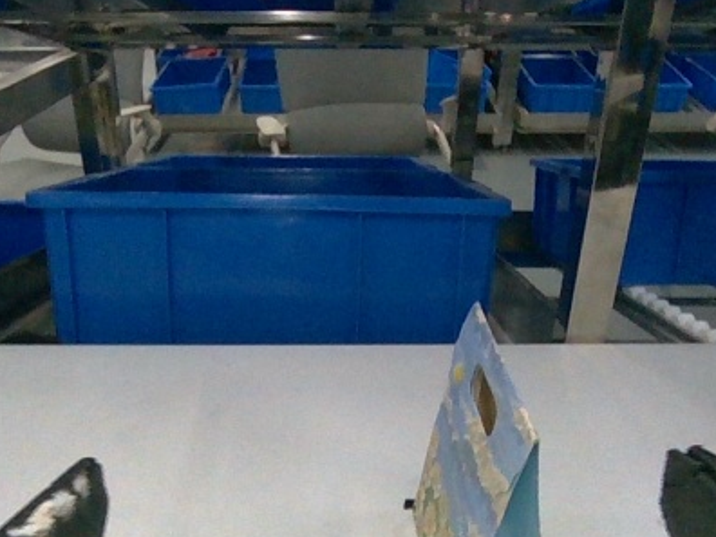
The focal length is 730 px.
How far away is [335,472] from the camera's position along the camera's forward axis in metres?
0.51

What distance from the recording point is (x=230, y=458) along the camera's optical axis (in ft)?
1.72

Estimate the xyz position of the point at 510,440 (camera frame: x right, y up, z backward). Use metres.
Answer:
(0.068, -0.077, -0.322)

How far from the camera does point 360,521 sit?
46.6 centimetres

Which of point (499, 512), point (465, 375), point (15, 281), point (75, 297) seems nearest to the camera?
point (499, 512)

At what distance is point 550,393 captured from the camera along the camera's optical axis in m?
0.61

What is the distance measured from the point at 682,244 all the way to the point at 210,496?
2.816 feet

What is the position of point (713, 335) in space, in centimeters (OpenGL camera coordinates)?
(42.0, -8.0, -87.1)

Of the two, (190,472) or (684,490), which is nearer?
(684,490)

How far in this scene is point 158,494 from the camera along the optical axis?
483mm

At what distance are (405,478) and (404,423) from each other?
0.220 ft

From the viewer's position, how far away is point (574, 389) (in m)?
0.62

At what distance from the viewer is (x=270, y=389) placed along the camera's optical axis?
23.85 inches

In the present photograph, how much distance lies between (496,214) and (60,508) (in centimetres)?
65.5

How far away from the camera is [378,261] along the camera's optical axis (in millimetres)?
724

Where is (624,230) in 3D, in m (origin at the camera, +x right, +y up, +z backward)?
(0.233, 0.033, -0.649)

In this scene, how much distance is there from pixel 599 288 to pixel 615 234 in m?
0.05

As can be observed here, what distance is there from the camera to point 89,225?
2.309 ft

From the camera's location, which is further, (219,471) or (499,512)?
(219,471)

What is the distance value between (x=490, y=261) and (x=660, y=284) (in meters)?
0.49

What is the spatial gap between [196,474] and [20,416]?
0.17 meters

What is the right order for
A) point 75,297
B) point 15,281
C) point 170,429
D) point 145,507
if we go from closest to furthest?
point 145,507
point 170,429
point 75,297
point 15,281
